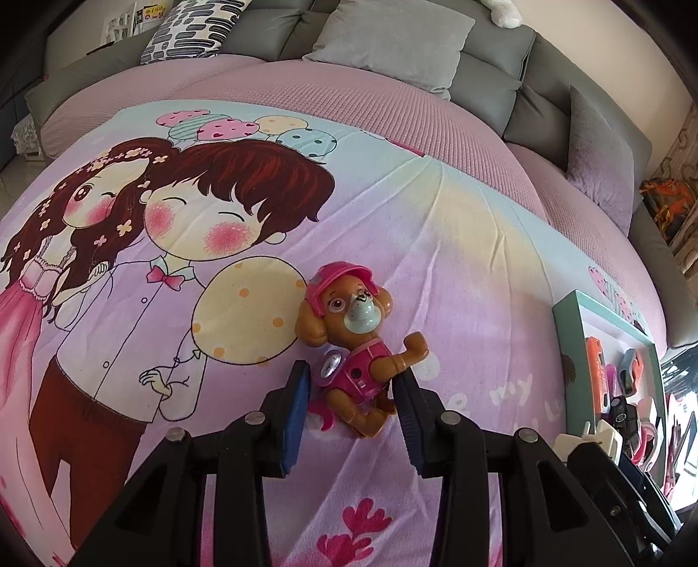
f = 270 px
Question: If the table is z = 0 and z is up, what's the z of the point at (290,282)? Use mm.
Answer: around 0 mm

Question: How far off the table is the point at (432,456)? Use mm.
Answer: around 53 mm

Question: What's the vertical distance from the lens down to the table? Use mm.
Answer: around 126 mm

